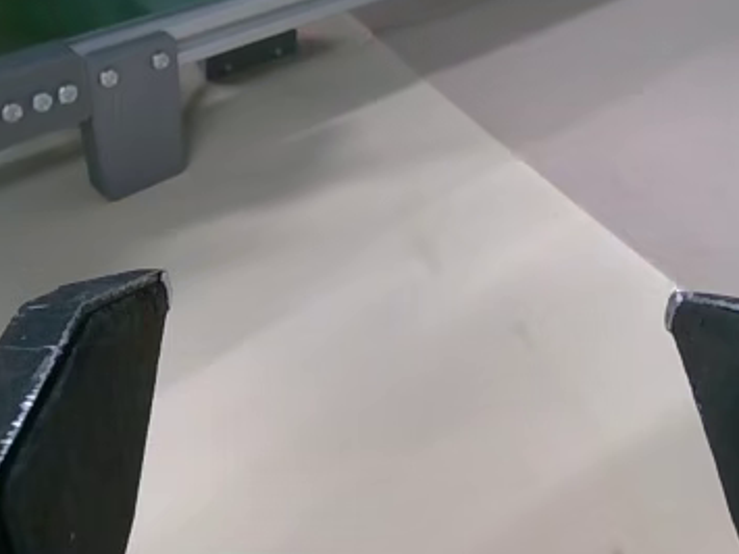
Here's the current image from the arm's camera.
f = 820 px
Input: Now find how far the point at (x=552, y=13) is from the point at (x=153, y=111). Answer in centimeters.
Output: 27.6 centimeters
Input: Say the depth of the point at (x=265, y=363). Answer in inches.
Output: 10.6 inches
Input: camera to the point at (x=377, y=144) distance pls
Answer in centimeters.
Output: 37.1 centimeters
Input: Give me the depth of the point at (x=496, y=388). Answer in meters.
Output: 0.270 meters
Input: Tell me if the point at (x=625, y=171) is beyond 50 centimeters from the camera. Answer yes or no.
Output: no
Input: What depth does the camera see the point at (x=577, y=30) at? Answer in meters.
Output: 0.474 meters
